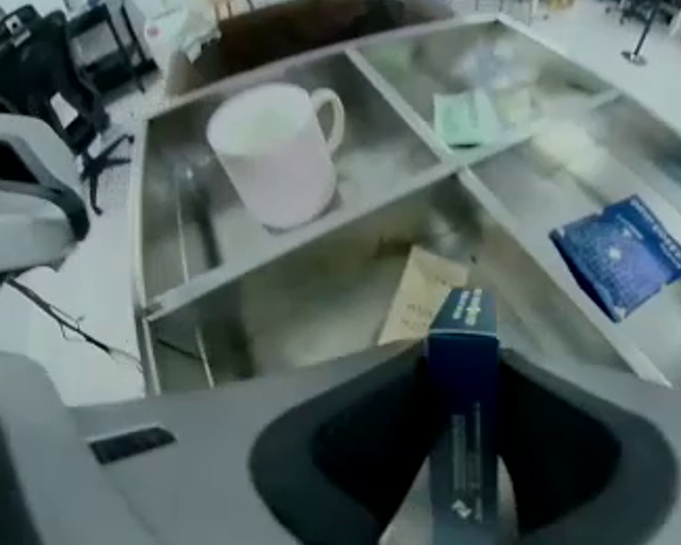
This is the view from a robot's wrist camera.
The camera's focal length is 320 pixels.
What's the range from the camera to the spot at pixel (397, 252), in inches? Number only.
9.7
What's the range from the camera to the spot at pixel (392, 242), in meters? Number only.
0.233
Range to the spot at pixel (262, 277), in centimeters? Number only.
20.2
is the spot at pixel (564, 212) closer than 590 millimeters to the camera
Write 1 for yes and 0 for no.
1
